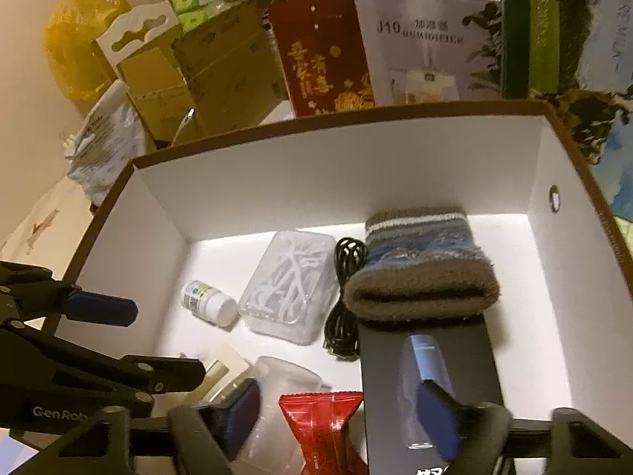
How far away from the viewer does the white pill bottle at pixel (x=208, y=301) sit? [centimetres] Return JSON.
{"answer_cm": 29.9}
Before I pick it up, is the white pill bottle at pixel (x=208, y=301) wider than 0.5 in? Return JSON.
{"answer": true}
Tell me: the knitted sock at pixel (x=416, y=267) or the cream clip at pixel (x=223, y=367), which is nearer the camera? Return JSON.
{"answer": "knitted sock"}
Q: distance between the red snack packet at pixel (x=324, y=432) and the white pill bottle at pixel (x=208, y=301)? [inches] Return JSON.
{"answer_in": 5.9}
